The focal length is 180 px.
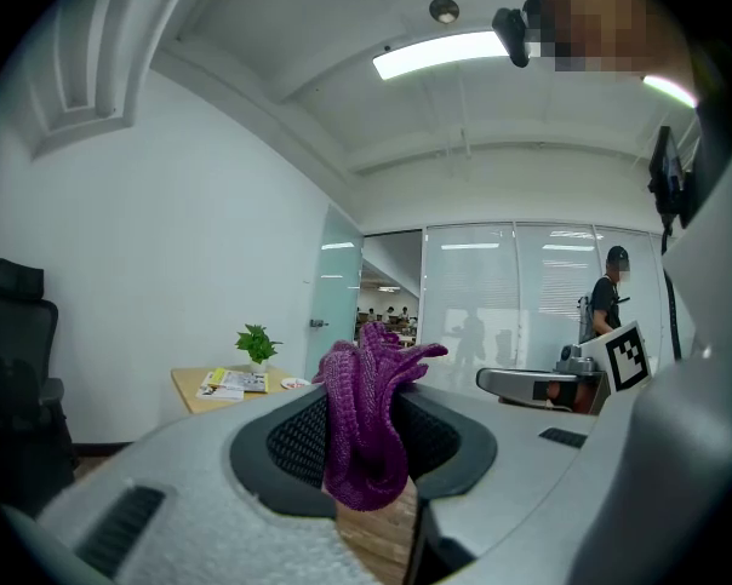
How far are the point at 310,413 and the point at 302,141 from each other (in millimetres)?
2609

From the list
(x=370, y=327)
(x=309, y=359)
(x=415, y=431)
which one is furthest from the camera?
(x=309, y=359)

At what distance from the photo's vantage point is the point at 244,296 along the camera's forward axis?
1226mm

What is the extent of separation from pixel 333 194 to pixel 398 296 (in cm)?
202.5

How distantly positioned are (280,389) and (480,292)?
6.780 feet

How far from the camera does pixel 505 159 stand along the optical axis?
70.39 inches

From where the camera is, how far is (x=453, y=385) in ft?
6.076

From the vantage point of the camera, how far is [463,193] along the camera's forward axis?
205.4cm

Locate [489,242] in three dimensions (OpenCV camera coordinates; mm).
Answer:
(1435, -577, 1873)

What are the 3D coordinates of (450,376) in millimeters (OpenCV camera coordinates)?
(967, 957, 1889)

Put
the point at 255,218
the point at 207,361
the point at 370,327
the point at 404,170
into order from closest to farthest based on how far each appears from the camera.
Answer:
the point at 370,327
the point at 207,361
the point at 255,218
the point at 404,170

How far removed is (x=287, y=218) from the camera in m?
1.551

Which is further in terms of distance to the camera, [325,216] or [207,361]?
[325,216]

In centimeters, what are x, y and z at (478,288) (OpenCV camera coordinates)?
(125.9, -4.0, 188.0)

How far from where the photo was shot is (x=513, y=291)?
1.695 metres

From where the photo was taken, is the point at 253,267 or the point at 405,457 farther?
the point at 253,267

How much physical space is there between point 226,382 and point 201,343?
560mm

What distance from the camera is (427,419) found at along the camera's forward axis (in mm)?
68

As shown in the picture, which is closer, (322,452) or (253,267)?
(322,452)

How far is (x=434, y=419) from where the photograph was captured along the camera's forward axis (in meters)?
0.064

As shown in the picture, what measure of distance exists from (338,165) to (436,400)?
2.976m

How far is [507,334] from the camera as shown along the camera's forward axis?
1.664 metres

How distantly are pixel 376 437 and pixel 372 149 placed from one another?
3090mm
